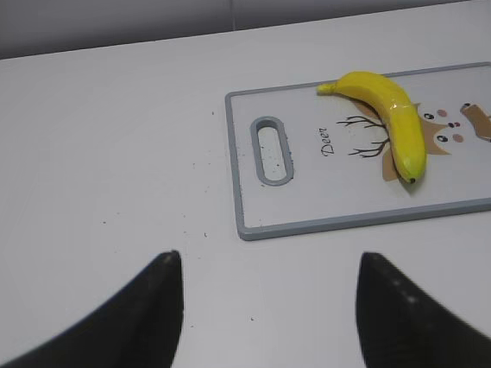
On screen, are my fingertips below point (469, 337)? no
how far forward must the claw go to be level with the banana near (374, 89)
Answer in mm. 407 millimetres
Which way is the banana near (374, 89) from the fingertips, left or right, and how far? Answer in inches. 5.1 inches to the right
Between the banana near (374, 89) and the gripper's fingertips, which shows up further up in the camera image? the banana near (374, 89)
